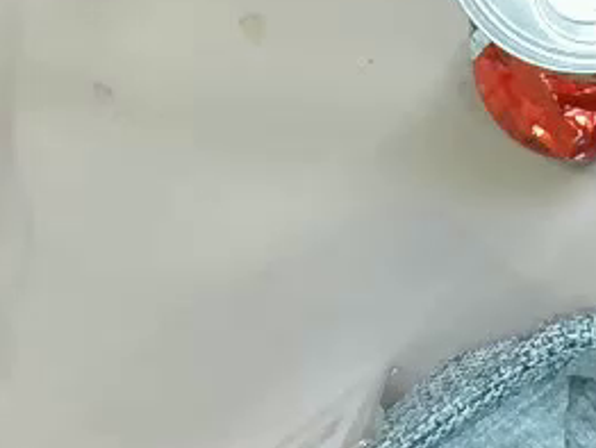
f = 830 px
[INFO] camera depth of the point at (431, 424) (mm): 159
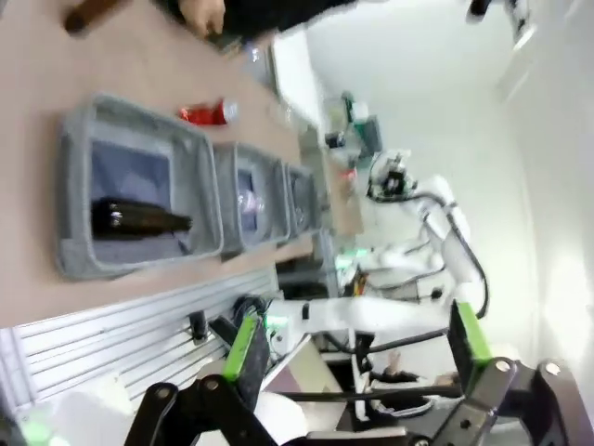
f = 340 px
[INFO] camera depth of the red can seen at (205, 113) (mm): 606
